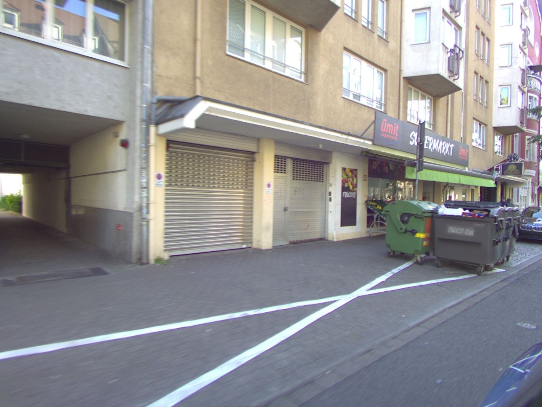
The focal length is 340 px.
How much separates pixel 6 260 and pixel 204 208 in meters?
4.19

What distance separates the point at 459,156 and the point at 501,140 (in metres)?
13.2

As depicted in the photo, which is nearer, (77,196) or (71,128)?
(71,128)

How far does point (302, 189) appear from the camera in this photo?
11.0 meters

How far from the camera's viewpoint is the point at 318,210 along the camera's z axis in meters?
11.7

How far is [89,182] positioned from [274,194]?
5241mm

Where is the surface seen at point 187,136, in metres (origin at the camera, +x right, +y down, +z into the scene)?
(-1.96, -1.51, 7.75)

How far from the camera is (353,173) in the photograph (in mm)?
12261

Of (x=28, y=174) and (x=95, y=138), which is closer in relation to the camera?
(x=95, y=138)

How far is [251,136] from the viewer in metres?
9.16

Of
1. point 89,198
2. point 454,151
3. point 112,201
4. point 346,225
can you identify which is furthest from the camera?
point 454,151

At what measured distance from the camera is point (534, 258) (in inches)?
387

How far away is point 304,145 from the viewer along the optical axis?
10.6 meters

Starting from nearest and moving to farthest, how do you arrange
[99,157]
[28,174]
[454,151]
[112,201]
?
1. [112,201]
2. [99,157]
3. [454,151]
4. [28,174]

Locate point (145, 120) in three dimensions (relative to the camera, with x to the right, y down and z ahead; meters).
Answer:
(-2.56, -1.63, 6.71)

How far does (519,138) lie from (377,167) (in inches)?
931

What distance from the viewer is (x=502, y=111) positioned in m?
24.1

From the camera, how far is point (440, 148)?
569 inches

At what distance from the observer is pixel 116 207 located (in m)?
7.60

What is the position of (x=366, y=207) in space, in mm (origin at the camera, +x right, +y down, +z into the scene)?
(3593, 145, 12915)

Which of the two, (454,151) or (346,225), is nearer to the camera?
(346,225)

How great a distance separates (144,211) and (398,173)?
11515 mm

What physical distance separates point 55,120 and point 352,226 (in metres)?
9.63
